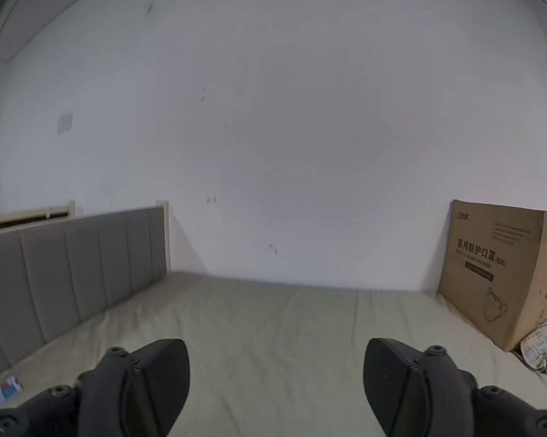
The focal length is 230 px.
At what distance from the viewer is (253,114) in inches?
43.63

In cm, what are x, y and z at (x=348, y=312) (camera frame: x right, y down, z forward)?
(29.7, 36.8, 83.7)

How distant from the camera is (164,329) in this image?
65.4 cm

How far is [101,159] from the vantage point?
49.48 inches

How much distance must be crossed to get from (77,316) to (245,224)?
856 mm

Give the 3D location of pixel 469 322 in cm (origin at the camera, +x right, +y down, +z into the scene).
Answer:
(82.5, 41.8, 68.9)

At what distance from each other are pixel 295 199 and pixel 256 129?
0.402 meters

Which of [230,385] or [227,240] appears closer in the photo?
[230,385]

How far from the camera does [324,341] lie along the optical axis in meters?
0.655

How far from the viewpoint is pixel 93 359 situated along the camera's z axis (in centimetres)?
43.1

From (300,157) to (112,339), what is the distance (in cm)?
106.5

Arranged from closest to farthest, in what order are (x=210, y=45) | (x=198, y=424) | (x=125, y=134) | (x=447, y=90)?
(x=198, y=424) < (x=447, y=90) < (x=210, y=45) < (x=125, y=134)

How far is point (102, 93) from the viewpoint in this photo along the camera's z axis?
1219 millimetres

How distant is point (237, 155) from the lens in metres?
1.141

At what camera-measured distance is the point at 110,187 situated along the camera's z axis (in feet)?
4.146

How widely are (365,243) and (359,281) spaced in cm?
20.3

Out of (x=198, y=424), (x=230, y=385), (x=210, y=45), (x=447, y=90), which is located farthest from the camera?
(x=210, y=45)

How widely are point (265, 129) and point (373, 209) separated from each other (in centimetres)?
65.7

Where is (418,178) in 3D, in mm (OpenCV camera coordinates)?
(725, -214, 1023)

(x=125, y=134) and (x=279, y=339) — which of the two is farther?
(x=125, y=134)

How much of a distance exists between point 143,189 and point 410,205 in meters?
1.453

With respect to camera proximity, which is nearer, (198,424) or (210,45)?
(198,424)

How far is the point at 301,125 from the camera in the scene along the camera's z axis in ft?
3.549
